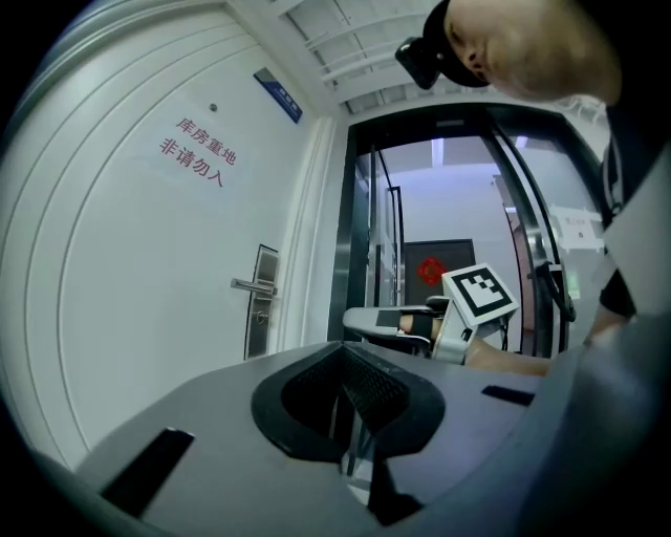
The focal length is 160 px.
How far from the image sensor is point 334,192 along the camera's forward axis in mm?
790

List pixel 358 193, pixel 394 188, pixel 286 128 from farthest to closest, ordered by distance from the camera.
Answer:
pixel 394 188 → pixel 358 193 → pixel 286 128

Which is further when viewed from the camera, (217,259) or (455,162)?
(455,162)

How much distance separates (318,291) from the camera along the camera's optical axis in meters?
0.617

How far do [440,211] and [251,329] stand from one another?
392.0cm

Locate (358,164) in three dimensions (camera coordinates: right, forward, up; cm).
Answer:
(14.2, 92.5, 66.9)

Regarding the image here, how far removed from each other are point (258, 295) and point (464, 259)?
3497mm

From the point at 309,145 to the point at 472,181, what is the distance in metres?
4.293

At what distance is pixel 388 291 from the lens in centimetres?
106.0

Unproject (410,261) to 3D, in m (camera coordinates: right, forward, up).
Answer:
(1.532, 3.090, 0.094)

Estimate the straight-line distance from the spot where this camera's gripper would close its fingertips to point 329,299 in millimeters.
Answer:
595

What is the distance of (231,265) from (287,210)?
0.279m

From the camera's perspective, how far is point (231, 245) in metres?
0.354

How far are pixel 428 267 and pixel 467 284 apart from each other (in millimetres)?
3245

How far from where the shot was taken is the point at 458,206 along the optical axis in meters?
2.875

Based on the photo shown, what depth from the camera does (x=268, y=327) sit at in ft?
1.415

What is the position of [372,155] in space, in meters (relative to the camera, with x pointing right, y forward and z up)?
(0.236, 0.891, 0.718)

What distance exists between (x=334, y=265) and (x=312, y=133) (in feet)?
2.245

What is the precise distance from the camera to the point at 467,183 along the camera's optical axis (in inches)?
113.66

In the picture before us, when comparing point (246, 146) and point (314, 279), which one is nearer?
point (246, 146)

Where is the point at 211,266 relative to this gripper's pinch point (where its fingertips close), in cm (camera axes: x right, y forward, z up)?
(-29.6, 19.9, 5.2)

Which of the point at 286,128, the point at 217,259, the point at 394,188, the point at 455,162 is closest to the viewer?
the point at 217,259

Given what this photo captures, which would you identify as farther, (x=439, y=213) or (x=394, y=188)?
(x=439, y=213)

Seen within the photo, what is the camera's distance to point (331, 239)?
74.1 centimetres

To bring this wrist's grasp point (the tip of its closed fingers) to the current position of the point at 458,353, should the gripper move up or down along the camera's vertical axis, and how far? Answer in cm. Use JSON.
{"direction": "down", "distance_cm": 2.2}

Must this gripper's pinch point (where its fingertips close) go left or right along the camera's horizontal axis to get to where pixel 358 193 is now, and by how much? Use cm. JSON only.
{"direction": "right", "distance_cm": 12.1}

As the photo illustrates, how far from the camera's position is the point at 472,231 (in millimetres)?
2638
